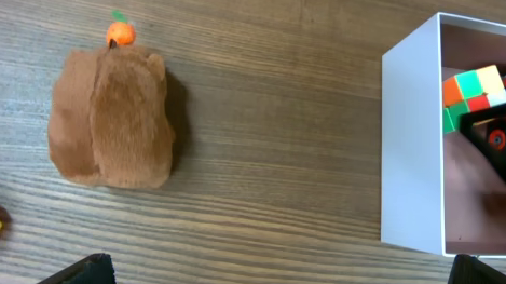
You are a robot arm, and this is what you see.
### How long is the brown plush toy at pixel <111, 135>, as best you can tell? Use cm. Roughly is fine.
It measures roughly 11 cm.

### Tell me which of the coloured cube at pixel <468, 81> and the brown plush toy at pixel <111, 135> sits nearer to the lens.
The brown plush toy, I think.

